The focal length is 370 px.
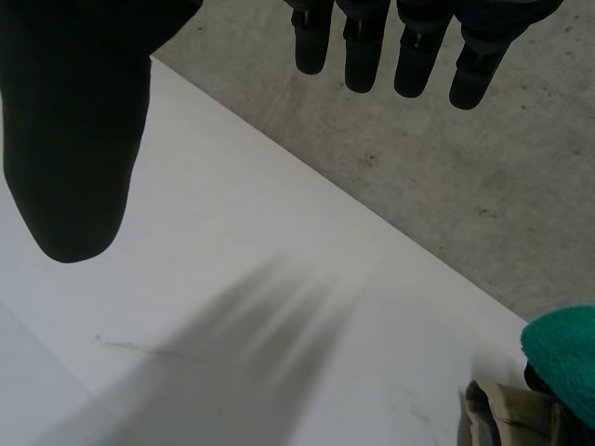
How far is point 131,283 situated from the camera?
0.813 feet

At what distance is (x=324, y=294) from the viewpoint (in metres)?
0.353

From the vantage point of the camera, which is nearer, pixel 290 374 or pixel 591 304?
pixel 290 374

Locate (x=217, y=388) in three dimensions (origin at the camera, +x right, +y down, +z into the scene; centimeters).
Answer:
(-4.6, 10.0, 21.6)

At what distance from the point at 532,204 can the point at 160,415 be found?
584mm

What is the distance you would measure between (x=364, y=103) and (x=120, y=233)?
0.474 meters

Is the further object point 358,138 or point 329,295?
point 358,138

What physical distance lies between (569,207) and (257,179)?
1.514 feet

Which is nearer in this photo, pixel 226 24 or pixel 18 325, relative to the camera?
pixel 18 325

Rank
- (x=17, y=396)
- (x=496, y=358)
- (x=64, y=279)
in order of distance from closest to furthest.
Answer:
(x=17, y=396)
(x=64, y=279)
(x=496, y=358)

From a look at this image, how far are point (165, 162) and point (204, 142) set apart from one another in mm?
117

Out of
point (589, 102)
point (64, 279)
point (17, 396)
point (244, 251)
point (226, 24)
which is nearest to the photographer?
point (17, 396)

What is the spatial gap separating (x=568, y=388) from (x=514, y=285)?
0.423 metres

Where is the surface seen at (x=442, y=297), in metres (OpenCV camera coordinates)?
(0.201, 0.106, 0.495)

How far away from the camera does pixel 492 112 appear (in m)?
0.550

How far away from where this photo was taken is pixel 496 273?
1.974 feet

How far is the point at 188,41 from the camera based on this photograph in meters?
0.730

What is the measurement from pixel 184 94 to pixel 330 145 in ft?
0.920

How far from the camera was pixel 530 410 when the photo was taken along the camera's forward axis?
10.78 inches

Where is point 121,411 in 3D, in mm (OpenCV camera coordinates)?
(-86, 95, 180)

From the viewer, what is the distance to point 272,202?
0.467 m

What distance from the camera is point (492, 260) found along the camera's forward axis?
1.970 ft

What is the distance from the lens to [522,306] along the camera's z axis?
598 millimetres
